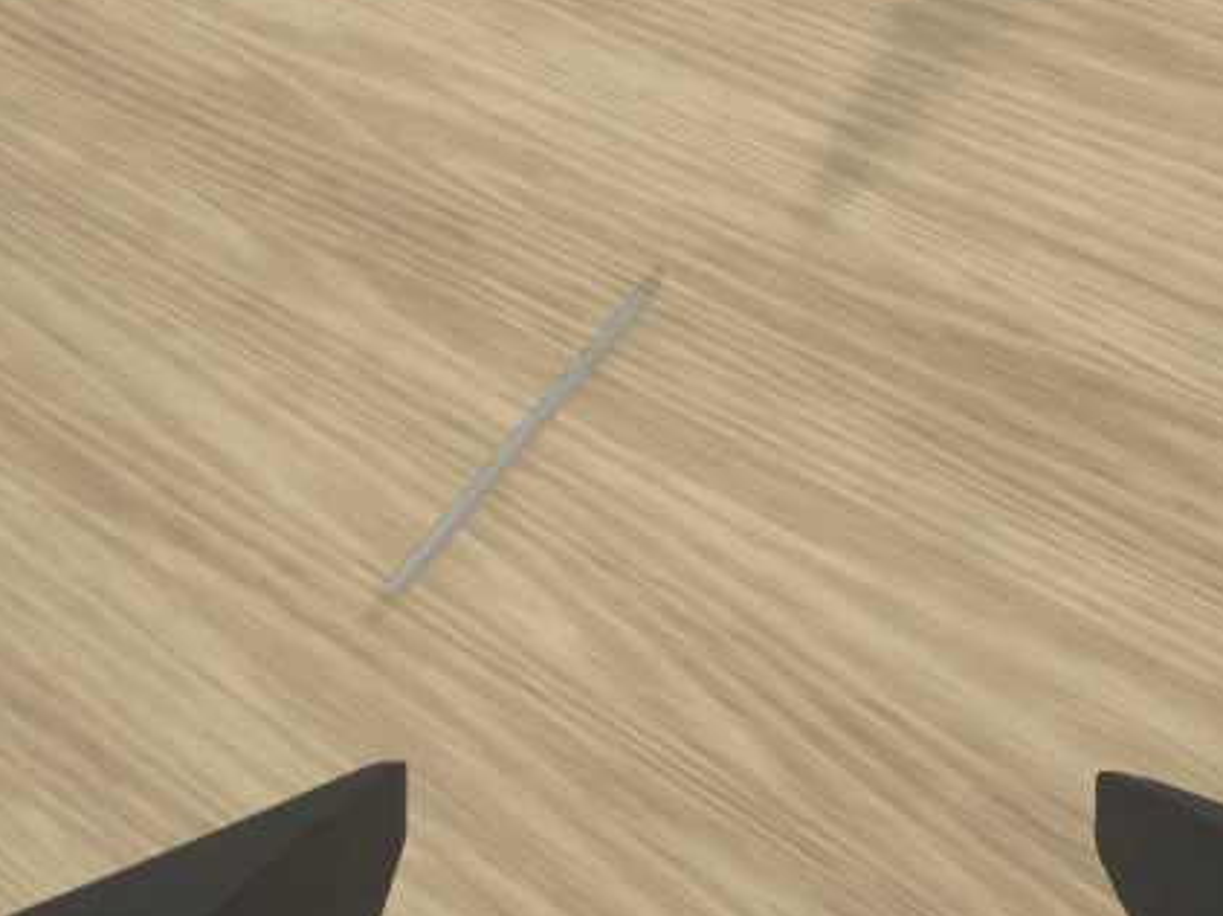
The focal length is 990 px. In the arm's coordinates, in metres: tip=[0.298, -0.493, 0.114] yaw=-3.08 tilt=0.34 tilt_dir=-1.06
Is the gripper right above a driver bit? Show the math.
Driver bit: pixel (517, 442)
Going straight down, the gripper lands at: (770, 754)
Error right in the picture ≈ -0.048 m
Error up in the picture ≈ 0.053 m
Picture right, in the arm's axes = (cos(yaw), sin(yaw)) = (cos(-3.08), sin(-3.08)) = (-0.998, -0.062)
Picture up, in the arm's axes = (-sin(yaw), cos(yaw)) = (0.062, -0.998)
Move = error right × picture right + error up × picture up = -0.048 × (-0.998, -0.062) + 0.053 × (0.062, -0.998) = (0.051, -0.050) m
Target = tip + move = (0.298, -0.493) + (0.051, -0.050) = (0.349, -0.543) m
Distance to move = √(0.051² + (-0.050)²) = 0.071 m
Lined up (within 0.02 m)? 0.071 ≥ 0.02, so no
